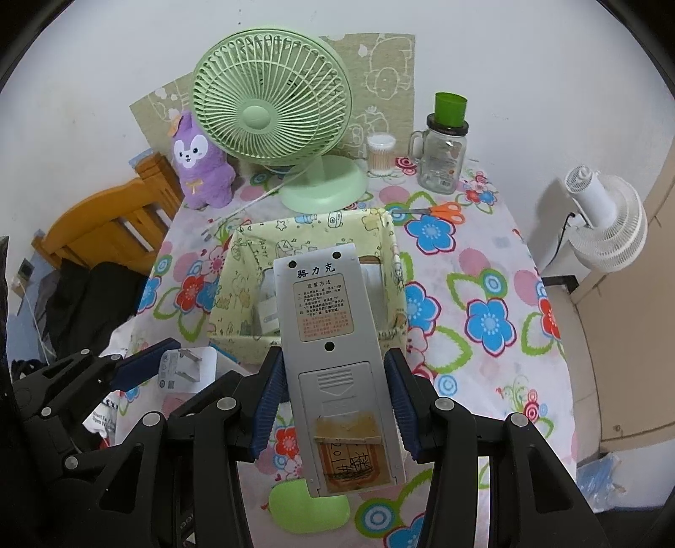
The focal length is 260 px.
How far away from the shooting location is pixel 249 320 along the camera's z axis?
0.319 m

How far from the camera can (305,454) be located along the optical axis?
97 millimetres

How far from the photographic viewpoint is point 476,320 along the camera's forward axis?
0.311 m

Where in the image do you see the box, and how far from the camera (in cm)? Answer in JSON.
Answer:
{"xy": [380, 224], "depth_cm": 30.3}

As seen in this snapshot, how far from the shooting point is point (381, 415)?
101 millimetres

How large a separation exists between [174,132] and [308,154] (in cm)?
32.2

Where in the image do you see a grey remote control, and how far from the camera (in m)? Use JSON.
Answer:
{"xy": [333, 337], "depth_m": 0.115}

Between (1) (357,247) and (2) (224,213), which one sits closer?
(1) (357,247)

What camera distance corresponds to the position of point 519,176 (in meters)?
0.526

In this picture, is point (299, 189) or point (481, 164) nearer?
point (299, 189)

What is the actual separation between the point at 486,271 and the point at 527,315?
0.094 m

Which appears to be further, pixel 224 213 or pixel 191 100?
pixel 224 213

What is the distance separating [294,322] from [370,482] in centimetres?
8.3

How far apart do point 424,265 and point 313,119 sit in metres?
0.251

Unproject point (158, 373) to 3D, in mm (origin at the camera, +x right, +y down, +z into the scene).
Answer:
(-110, 53, 128)

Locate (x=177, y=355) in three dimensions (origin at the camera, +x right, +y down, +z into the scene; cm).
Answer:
(-9.6, 4.1, 13.2)

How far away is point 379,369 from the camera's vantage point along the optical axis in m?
0.108

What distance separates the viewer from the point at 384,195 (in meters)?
0.451

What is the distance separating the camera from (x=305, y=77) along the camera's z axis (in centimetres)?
20.5
